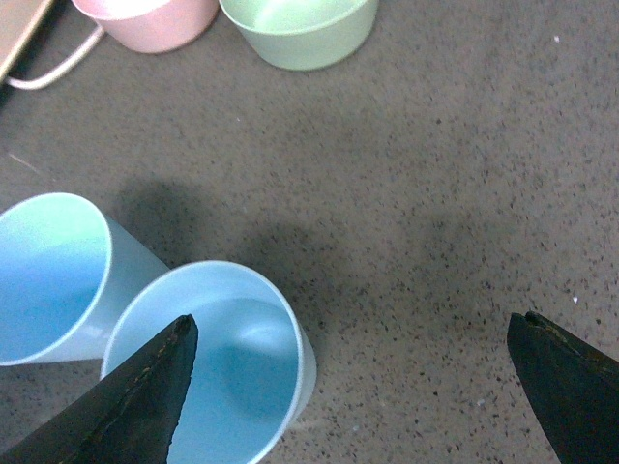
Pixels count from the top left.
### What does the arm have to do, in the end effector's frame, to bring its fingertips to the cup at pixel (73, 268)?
left: 0.143 meters, then down: 0.055 meters, then forward: 0.104 meters

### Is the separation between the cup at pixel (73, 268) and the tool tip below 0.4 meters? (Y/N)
Y

